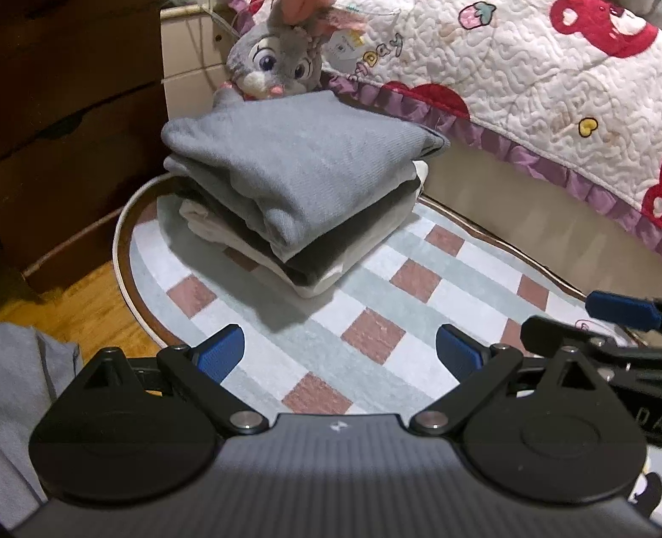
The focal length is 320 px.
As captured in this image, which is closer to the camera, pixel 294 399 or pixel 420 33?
pixel 294 399

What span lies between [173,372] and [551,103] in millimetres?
597

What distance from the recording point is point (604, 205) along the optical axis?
405 mm

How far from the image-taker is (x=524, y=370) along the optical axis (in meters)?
0.081

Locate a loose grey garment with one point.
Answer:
(23, 415)

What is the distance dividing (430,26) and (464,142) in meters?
0.244

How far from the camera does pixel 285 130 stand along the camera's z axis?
1.154 feet

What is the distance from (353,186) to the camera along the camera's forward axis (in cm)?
33.0

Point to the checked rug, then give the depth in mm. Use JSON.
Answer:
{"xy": [375, 331], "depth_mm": 440}

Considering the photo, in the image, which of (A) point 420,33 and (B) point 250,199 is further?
(A) point 420,33

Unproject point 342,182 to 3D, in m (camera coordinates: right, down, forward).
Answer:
(0.011, -0.090, 0.322)

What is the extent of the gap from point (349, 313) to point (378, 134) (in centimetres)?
24.9

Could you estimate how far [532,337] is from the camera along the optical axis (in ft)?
0.426

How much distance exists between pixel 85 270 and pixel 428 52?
2.468ft

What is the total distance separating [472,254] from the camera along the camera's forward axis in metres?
0.568

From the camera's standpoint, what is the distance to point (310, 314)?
448 mm

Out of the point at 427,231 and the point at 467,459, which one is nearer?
the point at 467,459

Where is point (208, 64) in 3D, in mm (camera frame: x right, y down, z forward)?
(-305, -498, 619)

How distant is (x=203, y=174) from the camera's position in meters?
0.340

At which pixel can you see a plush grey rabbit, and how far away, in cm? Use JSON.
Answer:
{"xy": [282, 64], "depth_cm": 52.1}
